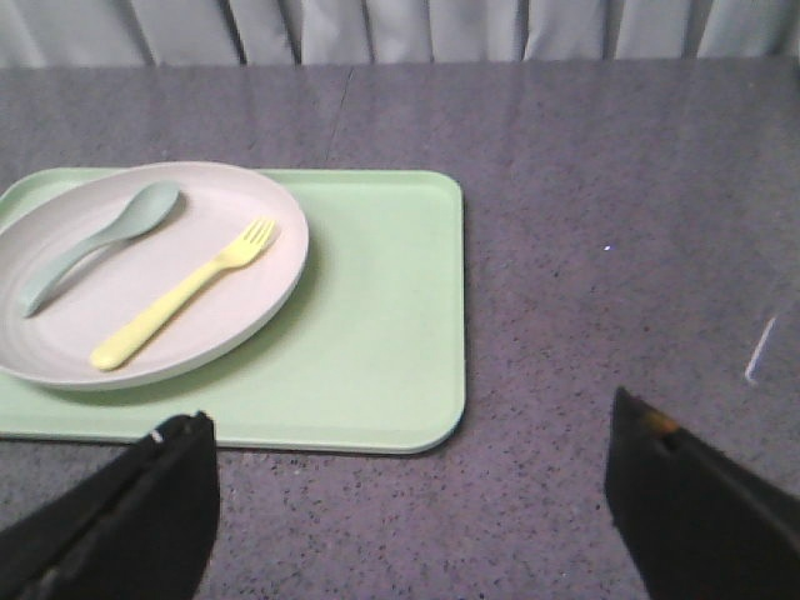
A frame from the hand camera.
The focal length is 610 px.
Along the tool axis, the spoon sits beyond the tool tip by 15.5 in.
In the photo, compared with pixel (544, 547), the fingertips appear higher.
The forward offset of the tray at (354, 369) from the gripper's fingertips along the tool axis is 9.2 in.
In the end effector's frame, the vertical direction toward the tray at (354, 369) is down.
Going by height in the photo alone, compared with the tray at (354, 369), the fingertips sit lower.
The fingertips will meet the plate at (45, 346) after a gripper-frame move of 8.9 in to the left, 4.0 in down and 10.0 in forward.
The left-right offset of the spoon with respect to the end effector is 8.0 in to the left.
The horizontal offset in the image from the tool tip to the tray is 1.2 in to the left.
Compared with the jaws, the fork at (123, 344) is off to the left.
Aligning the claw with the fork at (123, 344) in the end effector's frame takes 6.9 in to the left and 3.9 in down.
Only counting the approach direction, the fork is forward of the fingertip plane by 9.9 in.
